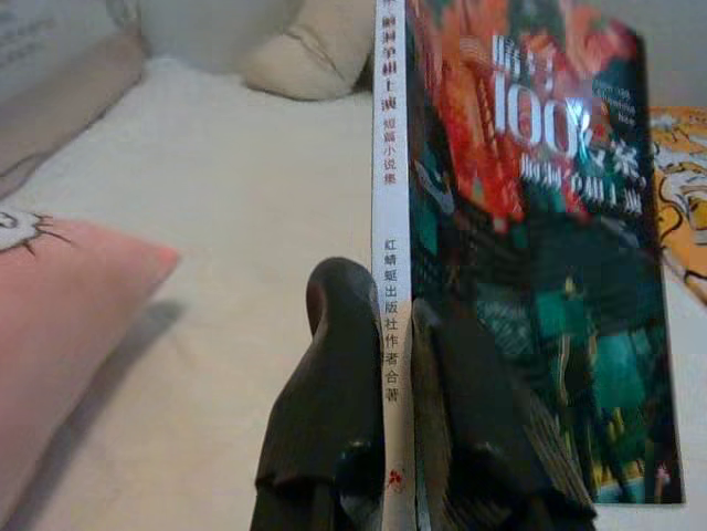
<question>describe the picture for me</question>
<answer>a black gripper is holding a paperback with a dark green and red cover upright over a pale surface, with soft pink, beige and orange patterned items around it.</answer>
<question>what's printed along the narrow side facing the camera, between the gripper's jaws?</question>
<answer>vertical chinese characters</answer>
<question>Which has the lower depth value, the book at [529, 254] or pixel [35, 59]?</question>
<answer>book at [529, 254]</answer>
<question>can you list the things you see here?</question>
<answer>a paperback book, black gripper fingers, a pink cushion-like item, a pale soft surface, some beige plush-looking things and an orange patterned item.</answer>
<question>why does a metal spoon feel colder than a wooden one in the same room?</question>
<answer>metal conducts heat away from your hand faster than wood does.</answer>
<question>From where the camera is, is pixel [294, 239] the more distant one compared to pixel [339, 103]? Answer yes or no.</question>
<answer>No</answer>
